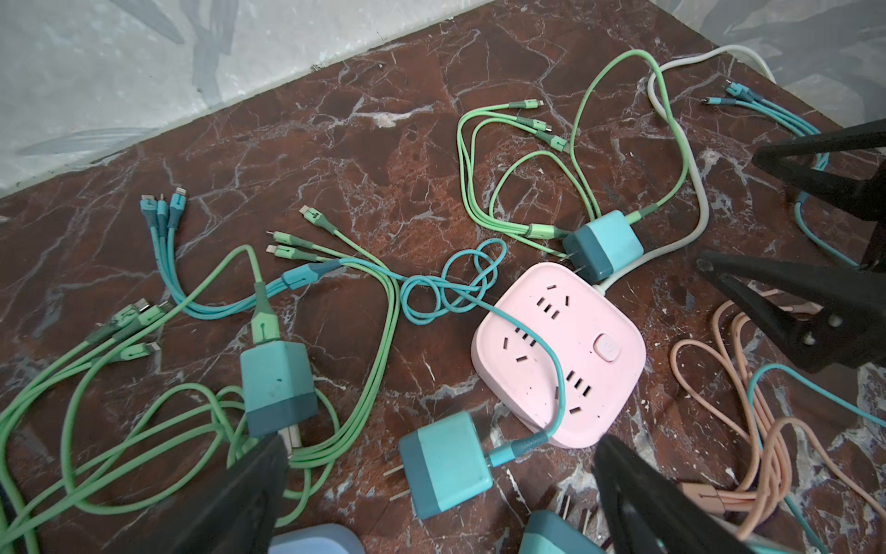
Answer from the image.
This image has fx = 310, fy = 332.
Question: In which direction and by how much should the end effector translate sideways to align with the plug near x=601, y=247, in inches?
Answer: right: 5.0 inches

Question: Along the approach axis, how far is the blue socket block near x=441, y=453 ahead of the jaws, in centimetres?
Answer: 5.6 centimetres

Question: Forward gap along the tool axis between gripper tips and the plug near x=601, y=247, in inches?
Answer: 6.4 inches

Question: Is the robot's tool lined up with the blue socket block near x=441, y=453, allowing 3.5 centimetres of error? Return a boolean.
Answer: false

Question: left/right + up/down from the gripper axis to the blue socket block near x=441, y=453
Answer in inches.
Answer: right: 0.1 inches; down: 3.1 inches

